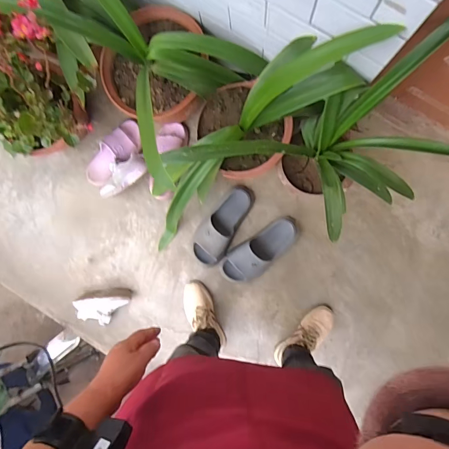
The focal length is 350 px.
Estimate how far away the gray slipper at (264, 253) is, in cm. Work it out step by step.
Edges: (223, 275), (297, 226)
True span across the view ≈ 27.7 cm
Apparent span = √((297 − 223)² + (275 − 226)²) = 89 px
Depth = focal length × true span ÷ apparent span = 350 × 27.7 ÷ 89 = 108.9 cm
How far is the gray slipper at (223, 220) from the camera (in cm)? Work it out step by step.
Edges: (244, 185), (201, 262)
True span across the view ≈ 28.1 cm
Apparent span = √((244 − 201)² + (262 − 185)²) = 88 px
Depth = focal length × true span ÷ apparent span = 350 × 28.1 ÷ 88 = 111.8 cm
